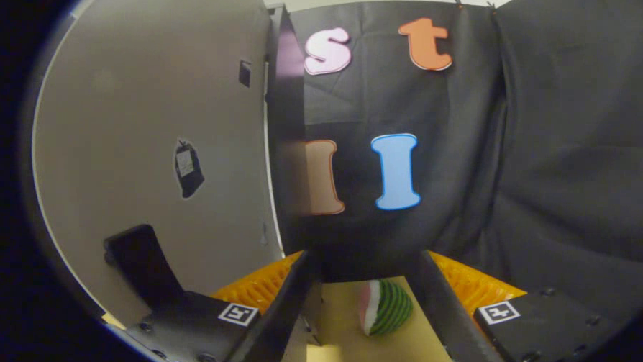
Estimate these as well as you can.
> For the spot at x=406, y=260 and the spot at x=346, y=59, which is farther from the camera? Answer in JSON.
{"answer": "spot at x=406, y=260"}
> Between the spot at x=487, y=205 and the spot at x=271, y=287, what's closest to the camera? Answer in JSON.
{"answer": "spot at x=271, y=287"}
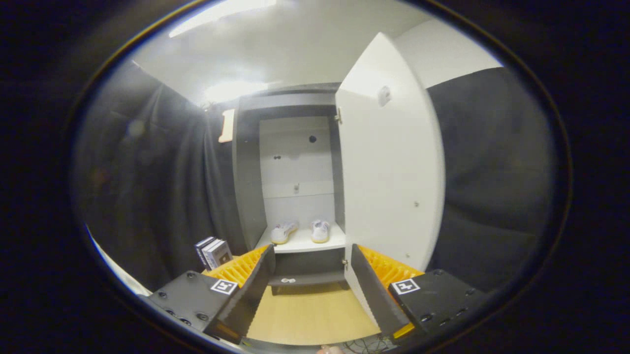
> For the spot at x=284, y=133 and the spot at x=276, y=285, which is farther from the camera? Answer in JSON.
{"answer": "spot at x=284, y=133"}
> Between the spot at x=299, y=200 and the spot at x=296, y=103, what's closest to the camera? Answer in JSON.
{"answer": "spot at x=296, y=103"}
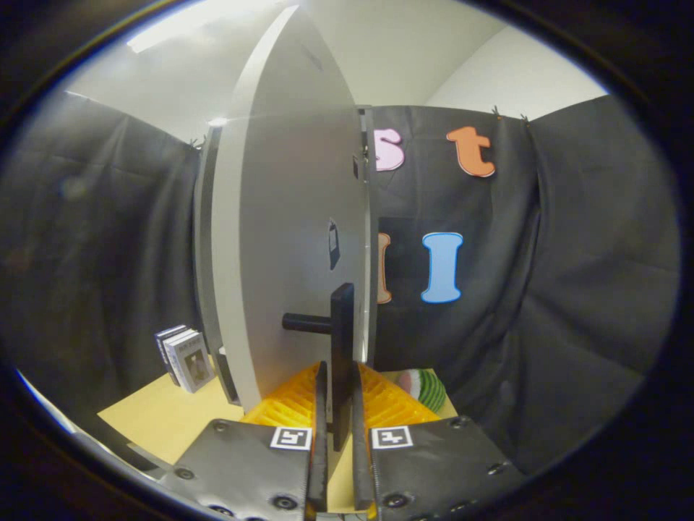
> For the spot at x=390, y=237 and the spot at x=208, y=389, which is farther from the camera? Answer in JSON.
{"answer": "spot at x=390, y=237"}
